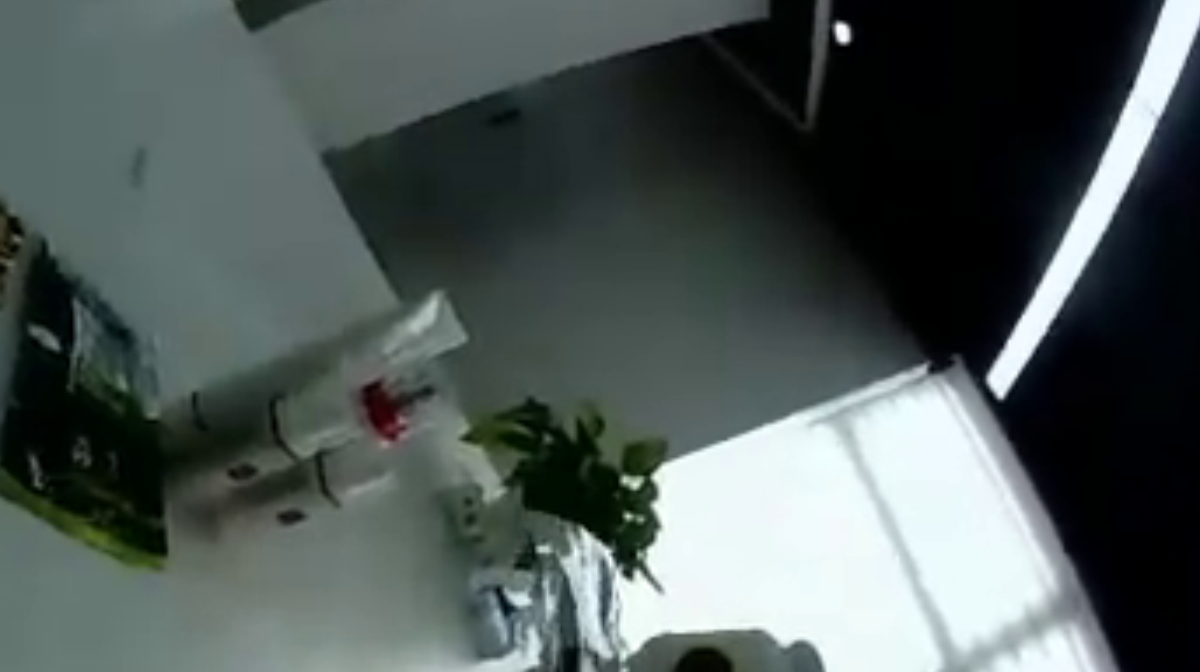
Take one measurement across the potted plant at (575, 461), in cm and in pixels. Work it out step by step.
Physical size: about 33.8 cm
Opposite edges: (499, 409), (660, 520)
Apparent size = sqrt((660 - 499)^2 + (520 - 409)^2) = 196 px
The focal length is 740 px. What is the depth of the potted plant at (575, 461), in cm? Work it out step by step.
Depth = focal length * physical size / apparent size = 740 * 33.8 / 196 = 127.6 cm
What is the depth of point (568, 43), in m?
2.673
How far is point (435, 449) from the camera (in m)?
1.302
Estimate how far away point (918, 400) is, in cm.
269.8
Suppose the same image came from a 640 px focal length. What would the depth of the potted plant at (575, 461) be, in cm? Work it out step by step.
Depth = focal length * physical size / apparent size = 640 * 33.8 / 196 = 110.4 cm
